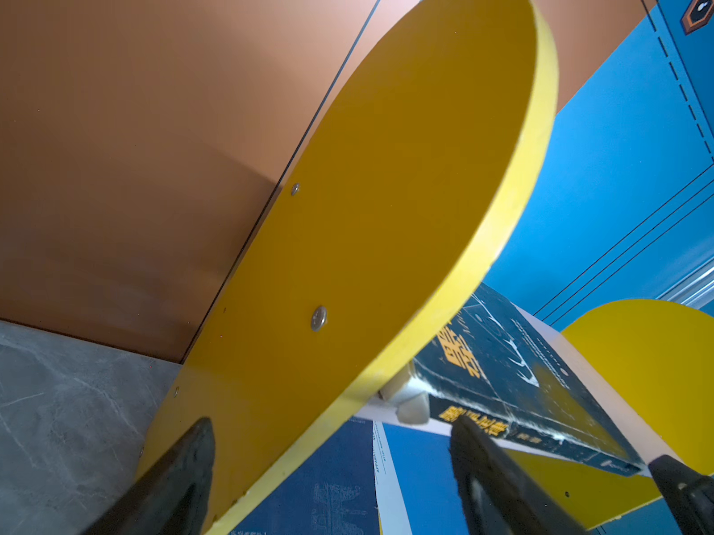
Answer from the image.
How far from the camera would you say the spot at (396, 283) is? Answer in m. 0.099 meters.
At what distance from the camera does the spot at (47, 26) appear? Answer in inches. 9.8 inches.
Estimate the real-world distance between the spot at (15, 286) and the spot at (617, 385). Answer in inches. 32.7 inches.
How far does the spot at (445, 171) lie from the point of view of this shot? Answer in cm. 9.9 centimeters.
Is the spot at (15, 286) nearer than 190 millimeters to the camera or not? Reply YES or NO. NO.
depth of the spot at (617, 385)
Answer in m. 0.445 meters.
